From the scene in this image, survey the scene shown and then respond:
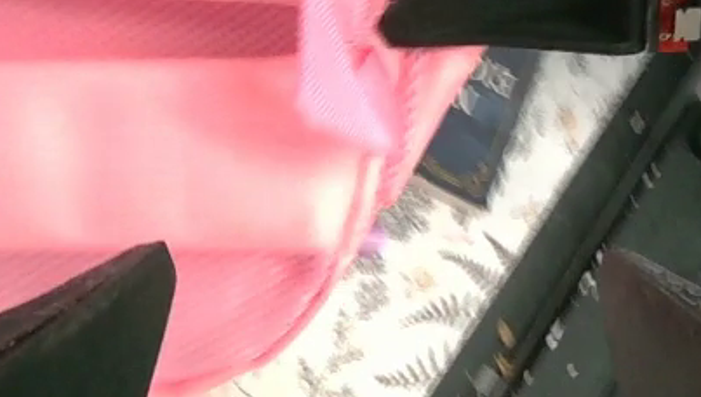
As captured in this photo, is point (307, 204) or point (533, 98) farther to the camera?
point (533, 98)

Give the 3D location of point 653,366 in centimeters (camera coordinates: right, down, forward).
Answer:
(4.8, 2.6, 11.6)

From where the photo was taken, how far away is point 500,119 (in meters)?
0.396

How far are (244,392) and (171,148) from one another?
0.550 ft

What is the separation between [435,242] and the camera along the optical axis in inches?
15.62

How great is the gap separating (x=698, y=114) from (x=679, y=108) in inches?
0.46

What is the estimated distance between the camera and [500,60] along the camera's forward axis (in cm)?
39.9

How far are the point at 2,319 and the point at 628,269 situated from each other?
0.324ft

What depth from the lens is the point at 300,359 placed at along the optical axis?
0.372 metres

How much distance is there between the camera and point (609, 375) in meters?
0.414

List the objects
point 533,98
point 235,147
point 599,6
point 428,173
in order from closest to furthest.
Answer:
point 599,6, point 235,147, point 428,173, point 533,98

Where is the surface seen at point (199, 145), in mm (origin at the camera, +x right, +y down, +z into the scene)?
(-47, -17, 235)

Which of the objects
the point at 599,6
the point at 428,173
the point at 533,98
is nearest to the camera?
the point at 599,6

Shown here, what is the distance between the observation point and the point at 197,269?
0.250 m

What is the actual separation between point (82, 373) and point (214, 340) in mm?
140

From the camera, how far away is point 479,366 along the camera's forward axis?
0.397 m

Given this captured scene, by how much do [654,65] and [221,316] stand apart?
0.328 meters

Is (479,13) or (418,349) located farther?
(418,349)

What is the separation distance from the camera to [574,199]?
16.69 inches

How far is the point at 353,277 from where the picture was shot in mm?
383

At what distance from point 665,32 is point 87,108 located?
176 millimetres

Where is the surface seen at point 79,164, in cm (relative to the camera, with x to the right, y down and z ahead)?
(-8.6, -1.1, 24.3)

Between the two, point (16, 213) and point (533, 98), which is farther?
point (533, 98)
